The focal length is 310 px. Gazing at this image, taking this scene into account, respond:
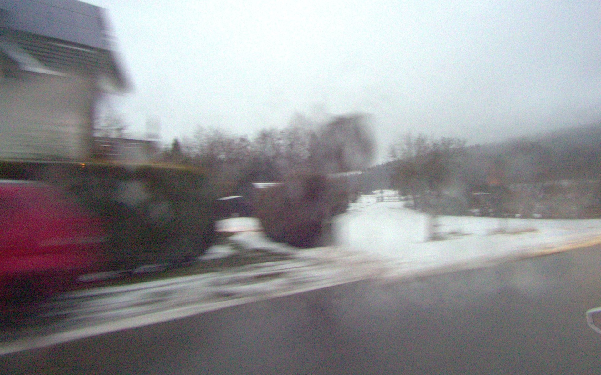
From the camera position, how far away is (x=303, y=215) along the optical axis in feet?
26.3

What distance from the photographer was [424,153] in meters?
38.4

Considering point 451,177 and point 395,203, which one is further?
point 395,203

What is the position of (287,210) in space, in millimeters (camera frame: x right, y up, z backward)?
(-476, -630, -9709)

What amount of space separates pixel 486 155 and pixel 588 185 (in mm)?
26905

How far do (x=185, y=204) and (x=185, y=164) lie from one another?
813 mm

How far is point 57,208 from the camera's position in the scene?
345 centimetres

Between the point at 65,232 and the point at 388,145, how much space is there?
134 feet

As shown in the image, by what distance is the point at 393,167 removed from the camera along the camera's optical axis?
39339mm

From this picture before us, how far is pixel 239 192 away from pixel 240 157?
11.3ft

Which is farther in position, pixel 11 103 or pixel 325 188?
pixel 11 103

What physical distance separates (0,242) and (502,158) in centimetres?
1221

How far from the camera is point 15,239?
3.15m

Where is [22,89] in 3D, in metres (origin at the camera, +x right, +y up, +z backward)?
(-9.94, 3.42, -10.92)

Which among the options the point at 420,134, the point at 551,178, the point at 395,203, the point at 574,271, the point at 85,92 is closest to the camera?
the point at 85,92

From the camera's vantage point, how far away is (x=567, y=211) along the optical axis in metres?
29.1

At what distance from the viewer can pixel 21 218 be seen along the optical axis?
3.22 metres

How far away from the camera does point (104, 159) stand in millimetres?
5120

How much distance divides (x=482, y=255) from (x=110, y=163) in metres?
7.64

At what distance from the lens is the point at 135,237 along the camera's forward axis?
540cm

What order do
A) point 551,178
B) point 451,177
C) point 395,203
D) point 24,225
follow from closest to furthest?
point 24,225
point 551,178
point 451,177
point 395,203

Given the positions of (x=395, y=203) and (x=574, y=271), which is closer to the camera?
(x=574, y=271)

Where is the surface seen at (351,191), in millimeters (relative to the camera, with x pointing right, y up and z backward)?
(8685, -200, -54926)
